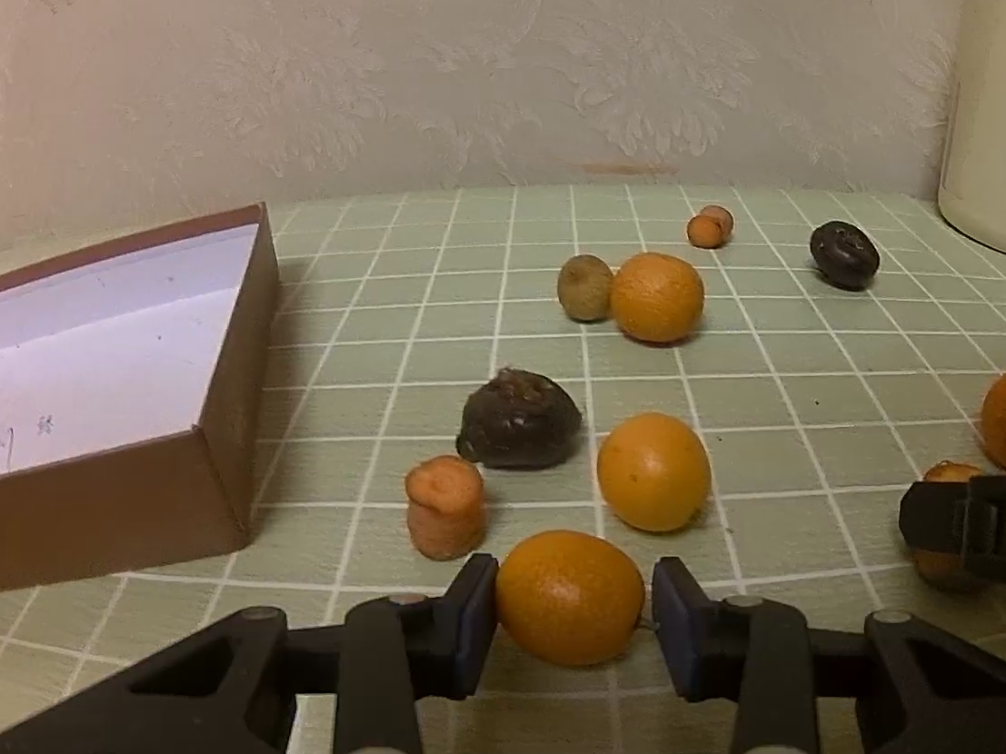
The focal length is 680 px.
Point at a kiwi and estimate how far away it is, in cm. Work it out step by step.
Position in the image: (585, 285)
Edge pixels: (580, 323), (588, 254)
Span in the image = √((588 − 580)² + (323 − 254)²) = 69 px
Real span ≈ 3.0 cm
Distance from the camera = focal length × real span / span in the image = 680 × 3.0 / 69 = 29.6 cm
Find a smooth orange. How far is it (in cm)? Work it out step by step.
Position in the image: (568, 598)
Edge pixels: (499, 577), (638, 620)
Span in the image = √((638 − 499)² + (620 − 577)²) = 145 px
Real span ≈ 3.2 cm
Distance from the camera = focal length × real span / span in the image = 680 × 3.2 / 145 = 15.0 cm
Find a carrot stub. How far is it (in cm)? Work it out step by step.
Position in the image: (447, 516)
Edge pixels: (443, 455), (449, 559)
Span in the image = √((449 − 443)² + (559 − 455)²) = 104 px
Real span ≈ 3.0 cm
Distance from the camera = focal length × real span / span in the image = 680 × 3.0 / 104 = 19.6 cm
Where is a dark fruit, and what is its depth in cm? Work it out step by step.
Position in the image: (519, 421)
Edge pixels: (463, 410), (581, 435)
Span in the image = √((581 − 463)² + (435 − 410)²) = 121 px
Real span ≈ 3.9 cm
Distance from the camera = focal length × real span / span in the image = 680 × 3.9 / 121 = 21.9 cm
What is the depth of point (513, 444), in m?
0.21
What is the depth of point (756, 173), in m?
0.49
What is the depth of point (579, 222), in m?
0.40
